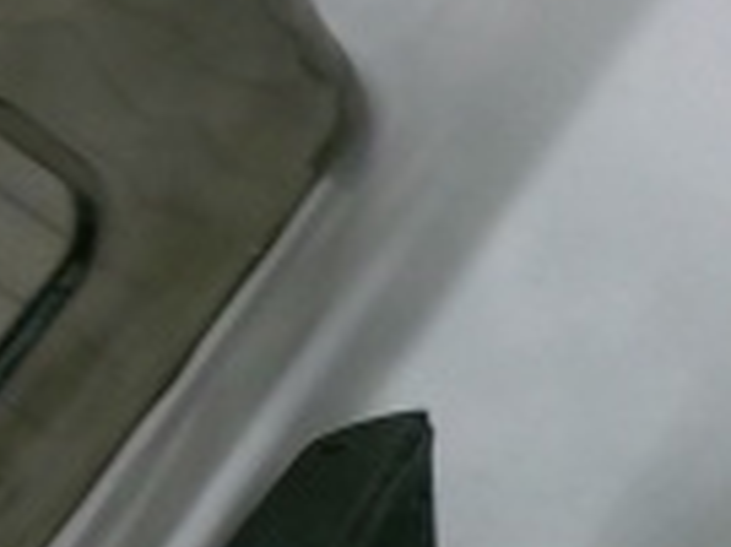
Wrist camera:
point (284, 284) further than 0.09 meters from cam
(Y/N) Y
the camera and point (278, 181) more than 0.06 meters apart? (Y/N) Y
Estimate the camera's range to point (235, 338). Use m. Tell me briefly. Estimated at 0.160 meters.
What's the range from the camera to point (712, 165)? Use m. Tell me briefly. Roughly 0.147 meters.
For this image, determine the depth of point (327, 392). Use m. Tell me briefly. Depth: 0.154 meters.
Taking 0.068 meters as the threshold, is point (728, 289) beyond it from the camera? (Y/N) Y
